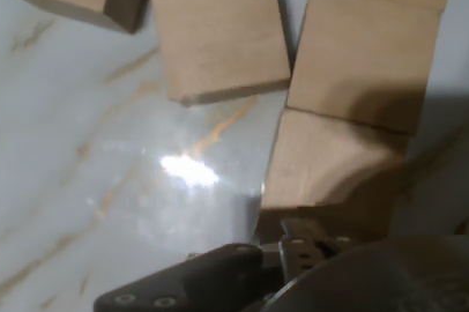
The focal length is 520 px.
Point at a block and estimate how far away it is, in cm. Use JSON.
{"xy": [216, 7], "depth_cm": 25.2}
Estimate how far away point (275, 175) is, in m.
0.246
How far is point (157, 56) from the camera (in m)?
0.314
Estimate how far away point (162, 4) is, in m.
0.254
